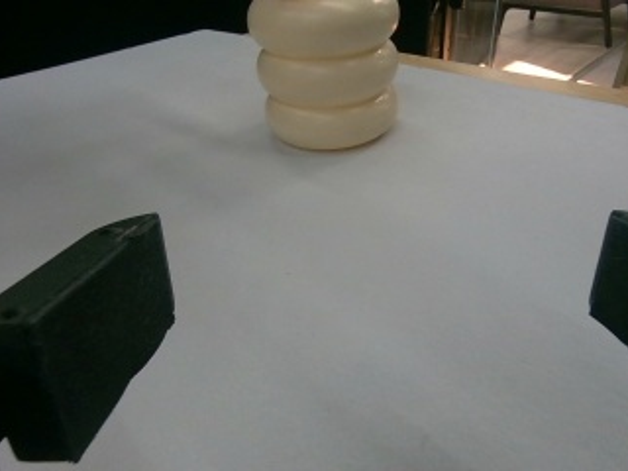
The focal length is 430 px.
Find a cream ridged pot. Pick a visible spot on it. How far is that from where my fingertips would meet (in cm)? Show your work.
Where the fingertips would meet: at (384, 260), depth ~ 11.2 cm
Cream ridged pot: at (326, 67), depth ~ 27.3 cm
Ahead = object depth - fingertip depth = 27.3 - 11.2 = 16.1 cm
Right of the fingertips ~ -2.4 cm
Down from the fingertips ~ -11.4 cm
Distance = sqrt(ahead**2 + right**2 + down**2) = sqrt(16.1**2 + (-2.4)**2 + (-11.4)**2) = 19.9 cm
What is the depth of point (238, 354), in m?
0.175
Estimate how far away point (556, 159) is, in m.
0.285
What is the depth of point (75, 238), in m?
0.246
